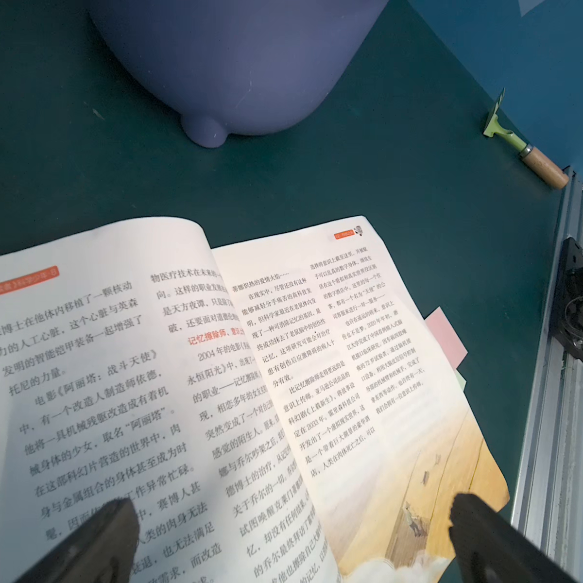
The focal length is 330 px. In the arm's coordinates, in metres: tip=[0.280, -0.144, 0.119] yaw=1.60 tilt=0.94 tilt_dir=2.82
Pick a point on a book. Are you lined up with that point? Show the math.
Book: pixel (86, 379)
Spot straight below the gripper: (229, 469)
Offset right in the picture ~ -0.069 m
Offset up in the picture ~ 0.037 m
Picture right, in the arm's axes = (cos(yaw), sin(yaw)) = (cos(1.60), sin(1.60)) = (-0.029, 1.000)
Picture up, in the arm's axes = (-sin(yaw), cos(yaw)) = (-1.000, -0.029)
Move = offset right * picture right + offset up * picture up = -0.069 * (-0.029, 1.000) + 0.037 * (-1.000, -0.029) = (-0.035, -0.070) m
Goal = tip + move = (0.280, -0.144) + (-0.035, -0.070) = (0.245, -0.214) m
Distance to move = sqrt((-0.035)**2 + (-0.070)**2) = 0.078 m
Lined up (within 0.02 m)? 0.078 >= 0.02, so no
